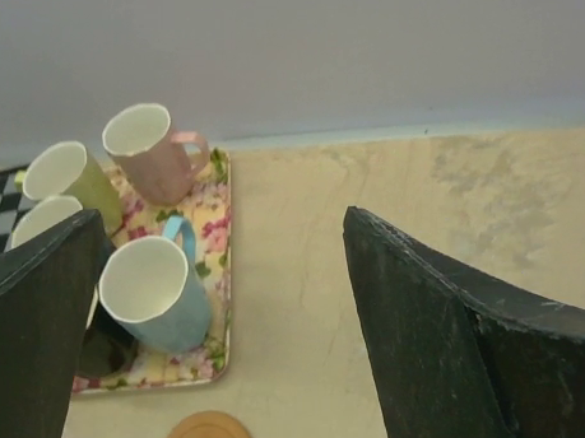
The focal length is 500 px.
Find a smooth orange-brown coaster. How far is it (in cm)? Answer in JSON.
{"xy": [210, 432], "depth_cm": 44.1}
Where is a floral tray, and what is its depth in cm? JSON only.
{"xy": [154, 368], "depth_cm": 49.6}
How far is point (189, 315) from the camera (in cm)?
44.0
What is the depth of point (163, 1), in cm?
55.1
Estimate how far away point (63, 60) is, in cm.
64.5
